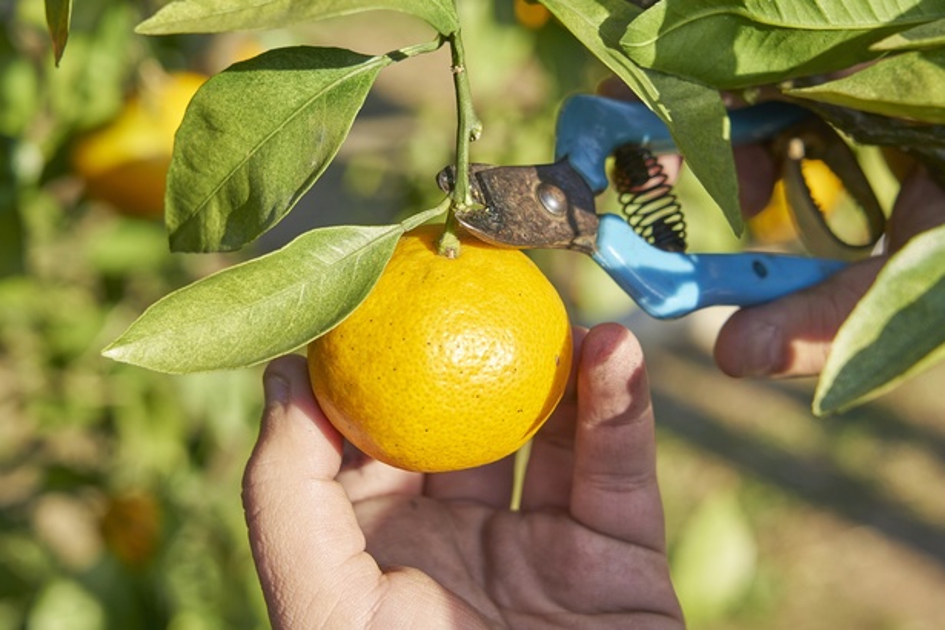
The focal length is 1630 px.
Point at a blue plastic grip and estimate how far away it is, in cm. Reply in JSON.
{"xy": [698, 274], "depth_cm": 46.5}
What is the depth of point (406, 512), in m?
0.501
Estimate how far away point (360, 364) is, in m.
0.391
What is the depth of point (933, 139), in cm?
41.6
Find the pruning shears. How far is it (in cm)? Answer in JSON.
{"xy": [659, 218], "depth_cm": 48.2}
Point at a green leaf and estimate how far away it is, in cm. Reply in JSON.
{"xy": [263, 301], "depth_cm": 36.9}
